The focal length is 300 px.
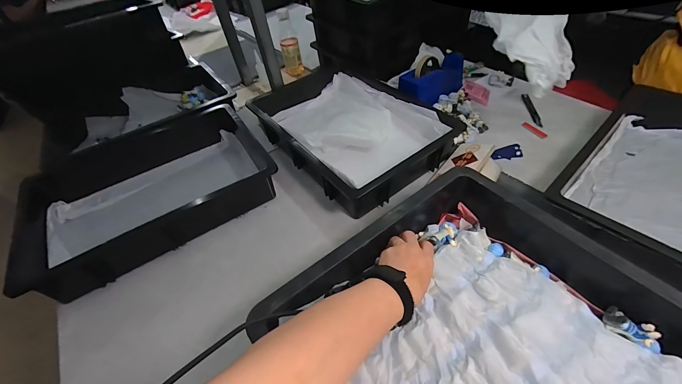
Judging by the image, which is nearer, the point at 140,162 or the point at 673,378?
the point at 673,378

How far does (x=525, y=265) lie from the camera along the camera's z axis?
17.21 inches

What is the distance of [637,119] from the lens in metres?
0.668

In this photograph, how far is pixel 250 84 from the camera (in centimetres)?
103.4

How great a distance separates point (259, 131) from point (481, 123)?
22.33 inches

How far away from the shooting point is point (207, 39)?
137.8 centimetres

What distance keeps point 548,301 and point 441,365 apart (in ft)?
0.565

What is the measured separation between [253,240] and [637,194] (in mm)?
722

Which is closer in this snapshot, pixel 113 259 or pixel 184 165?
pixel 113 259

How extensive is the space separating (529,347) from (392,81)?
0.702 m

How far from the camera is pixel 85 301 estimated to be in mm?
517

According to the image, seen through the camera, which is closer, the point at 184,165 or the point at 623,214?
the point at 623,214

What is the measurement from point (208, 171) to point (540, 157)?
774 mm

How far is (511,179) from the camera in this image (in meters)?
0.617

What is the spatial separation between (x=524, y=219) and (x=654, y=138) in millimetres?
436

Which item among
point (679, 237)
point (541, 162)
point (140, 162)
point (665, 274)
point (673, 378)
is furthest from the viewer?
point (140, 162)

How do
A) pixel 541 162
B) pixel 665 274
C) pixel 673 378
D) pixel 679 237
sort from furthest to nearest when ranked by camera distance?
pixel 541 162
pixel 679 237
pixel 665 274
pixel 673 378

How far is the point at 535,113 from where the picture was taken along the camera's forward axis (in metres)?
0.752

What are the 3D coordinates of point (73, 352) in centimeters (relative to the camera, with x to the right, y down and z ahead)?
(-41.8, 25.0, 46.6)

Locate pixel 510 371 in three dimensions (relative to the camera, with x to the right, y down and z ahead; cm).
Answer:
(19.4, 20.5, 34.1)

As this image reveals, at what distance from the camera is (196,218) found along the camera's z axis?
1.844 ft

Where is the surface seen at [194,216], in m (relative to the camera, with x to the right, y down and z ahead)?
(-0.274, 0.045, 0.556)

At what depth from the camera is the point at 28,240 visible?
20.25 inches
